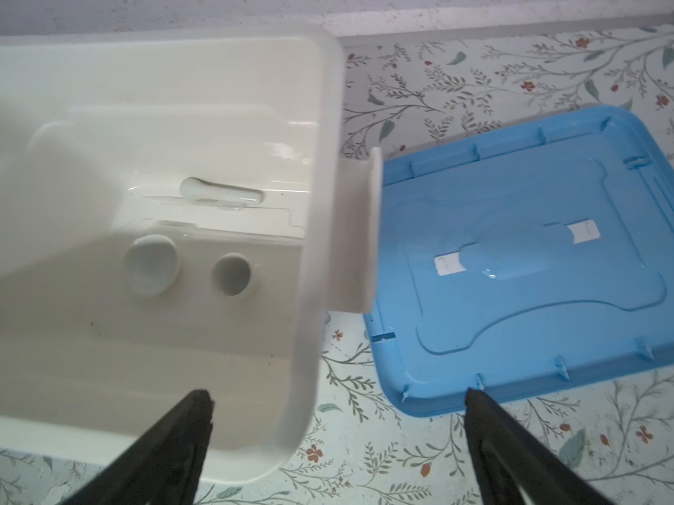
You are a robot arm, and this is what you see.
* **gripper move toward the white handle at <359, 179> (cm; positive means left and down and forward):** -2, -4, +11
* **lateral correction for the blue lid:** right
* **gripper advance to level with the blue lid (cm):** 18
